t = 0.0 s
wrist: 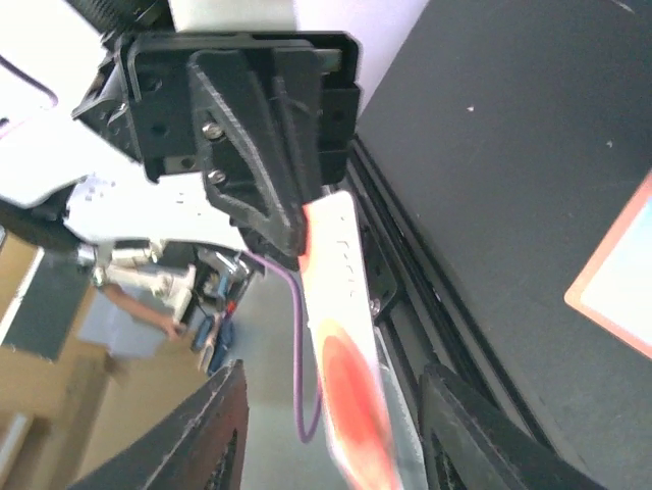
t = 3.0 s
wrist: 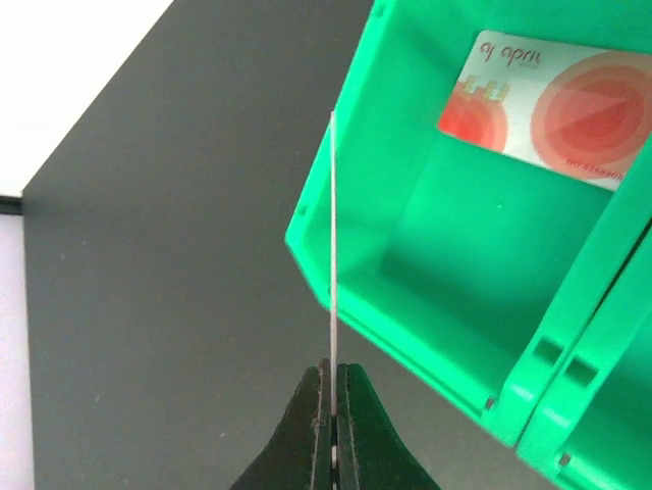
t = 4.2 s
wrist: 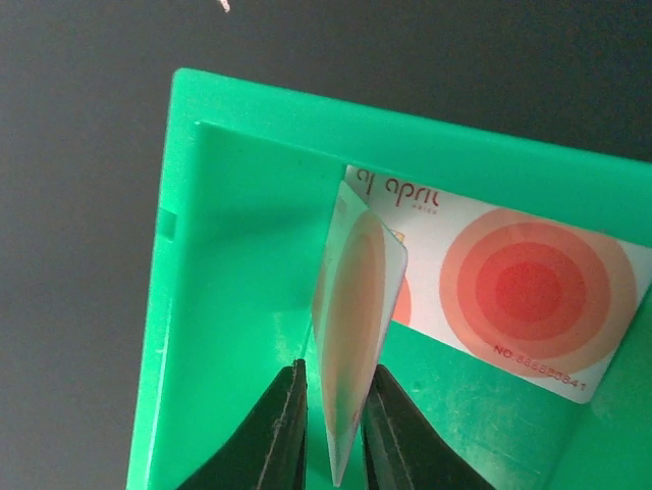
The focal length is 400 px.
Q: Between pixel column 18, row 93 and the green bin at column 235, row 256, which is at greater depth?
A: Pixel column 18, row 93 is more distant.
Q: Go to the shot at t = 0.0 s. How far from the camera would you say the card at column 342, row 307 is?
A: About 10.7 centimetres from the camera.
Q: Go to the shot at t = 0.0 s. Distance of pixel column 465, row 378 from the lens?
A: It's 28.7 centimetres away.
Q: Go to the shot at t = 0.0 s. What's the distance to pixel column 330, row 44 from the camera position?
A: Estimated at 17.6 centimetres.
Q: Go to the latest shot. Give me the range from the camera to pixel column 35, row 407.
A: 32.4 centimetres or so.
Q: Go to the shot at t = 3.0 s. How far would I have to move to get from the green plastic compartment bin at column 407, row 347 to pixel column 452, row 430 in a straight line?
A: approx 6.5 centimetres
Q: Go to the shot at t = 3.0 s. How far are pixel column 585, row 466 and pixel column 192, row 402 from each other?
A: ~32.3 centimetres
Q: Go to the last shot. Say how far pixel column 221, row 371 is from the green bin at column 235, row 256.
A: Roughly 3.7 centimetres.
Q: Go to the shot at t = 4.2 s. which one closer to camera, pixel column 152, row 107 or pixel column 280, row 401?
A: The nearer one is pixel column 280, row 401.
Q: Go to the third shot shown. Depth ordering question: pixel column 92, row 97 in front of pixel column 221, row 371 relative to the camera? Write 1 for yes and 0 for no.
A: 0
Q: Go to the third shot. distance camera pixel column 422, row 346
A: The depth is 14.7 centimetres.
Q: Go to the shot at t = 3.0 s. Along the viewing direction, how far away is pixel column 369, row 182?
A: That's 19.9 centimetres.
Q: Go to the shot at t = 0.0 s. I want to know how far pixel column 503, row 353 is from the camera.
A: That's 26.8 centimetres.
